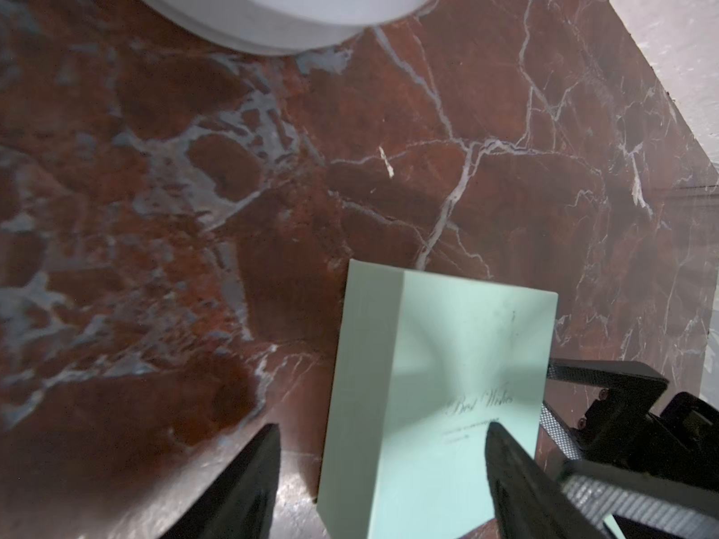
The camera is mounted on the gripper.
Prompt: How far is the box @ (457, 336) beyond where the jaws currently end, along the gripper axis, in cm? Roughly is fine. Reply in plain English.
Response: The forward offset of the box from the gripper's fingertips along the gripper's axis is 2 cm.

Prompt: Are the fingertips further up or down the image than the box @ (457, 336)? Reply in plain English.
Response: In the image, the fingertips appear further down.

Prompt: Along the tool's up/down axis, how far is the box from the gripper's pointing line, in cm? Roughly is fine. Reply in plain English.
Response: On the wrist cam picture, the box is away from where the fingers aim, vertically, by 2 cm up.

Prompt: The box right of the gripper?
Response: Yes

